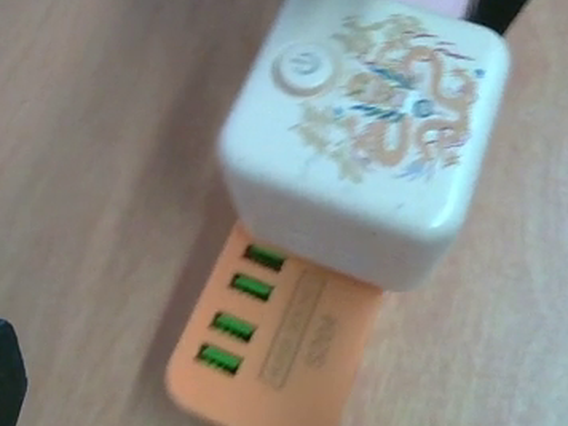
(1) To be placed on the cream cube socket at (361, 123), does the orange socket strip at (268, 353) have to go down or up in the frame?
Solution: Up.
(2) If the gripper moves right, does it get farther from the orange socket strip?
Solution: Yes.
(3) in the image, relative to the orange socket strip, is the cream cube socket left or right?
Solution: Right.
